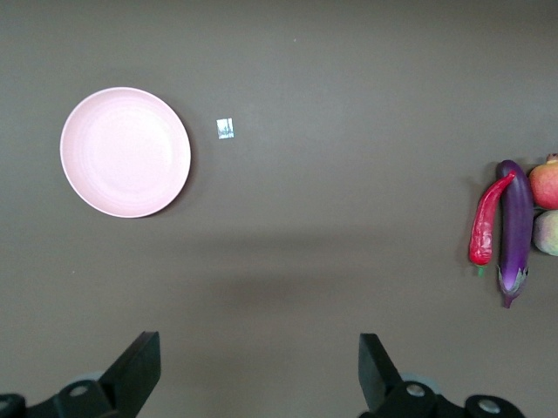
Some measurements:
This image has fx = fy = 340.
Query: Tell me if the round pink matte plate at 125,145 is wider than 10 cm.
a. Yes
b. No
Result: a
Query: What depth does the camera see the purple eggplant at 518,211 at?
a. 165.6 cm
b. 53.0 cm
c. 93.7 cm
Result: b
